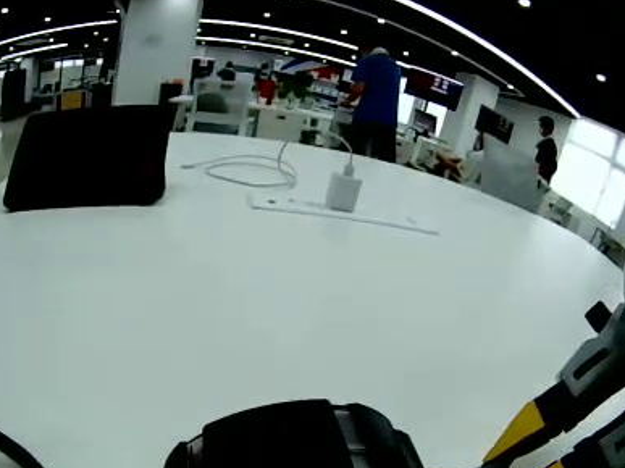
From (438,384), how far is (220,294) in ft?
0.584

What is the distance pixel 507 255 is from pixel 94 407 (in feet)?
2.081

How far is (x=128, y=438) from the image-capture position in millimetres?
129

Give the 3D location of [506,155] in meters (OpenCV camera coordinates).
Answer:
(0.911, -0.423, 1.438)

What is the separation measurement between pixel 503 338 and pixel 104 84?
6309 millimetres

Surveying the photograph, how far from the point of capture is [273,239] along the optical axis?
1.211 ft

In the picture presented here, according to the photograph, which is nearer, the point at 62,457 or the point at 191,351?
the point at 62,457

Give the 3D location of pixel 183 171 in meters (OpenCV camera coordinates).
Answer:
(-0.215, -0.113, 0.551)

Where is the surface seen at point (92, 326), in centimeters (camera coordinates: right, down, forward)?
(-14.9, 5.5, 19.3)

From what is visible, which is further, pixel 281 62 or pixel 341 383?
pixel 281 62

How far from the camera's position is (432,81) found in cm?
377.8

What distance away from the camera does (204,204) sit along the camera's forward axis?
42.5cm

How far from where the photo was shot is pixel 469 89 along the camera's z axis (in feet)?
19.455

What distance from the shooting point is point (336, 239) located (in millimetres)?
408

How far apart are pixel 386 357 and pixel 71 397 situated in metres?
0.210

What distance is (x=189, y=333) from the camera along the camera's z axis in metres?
0.210

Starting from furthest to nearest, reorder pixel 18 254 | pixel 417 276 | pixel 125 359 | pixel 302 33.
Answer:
pixel 302 33
pixel 417 276
pixel 18 254
pixel 125 359

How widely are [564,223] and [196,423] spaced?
6.007 m

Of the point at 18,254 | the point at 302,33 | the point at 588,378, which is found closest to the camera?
the point at 588,378

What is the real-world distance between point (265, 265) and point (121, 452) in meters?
0.212

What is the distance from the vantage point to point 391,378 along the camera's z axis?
0.213 meters

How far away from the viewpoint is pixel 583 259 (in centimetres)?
85.3

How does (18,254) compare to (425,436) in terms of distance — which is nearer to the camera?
(425,436)
